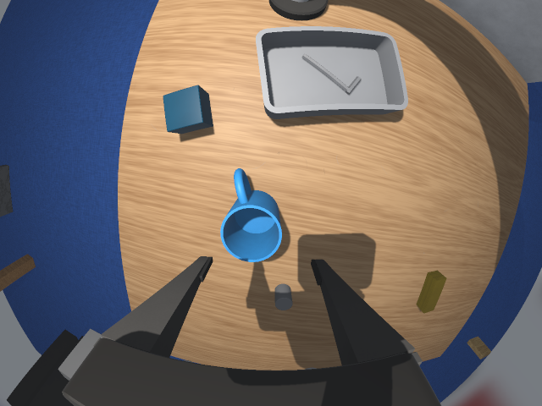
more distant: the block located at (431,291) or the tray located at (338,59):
block
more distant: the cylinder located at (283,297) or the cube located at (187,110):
cylinder
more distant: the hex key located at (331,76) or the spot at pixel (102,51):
spot at pixel (102,51)
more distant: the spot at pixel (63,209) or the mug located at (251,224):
spot at pixel (63,209)
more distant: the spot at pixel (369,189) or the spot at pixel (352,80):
spot at pixel (369,189)
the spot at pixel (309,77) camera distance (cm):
25.9
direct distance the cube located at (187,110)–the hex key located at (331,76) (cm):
19.5
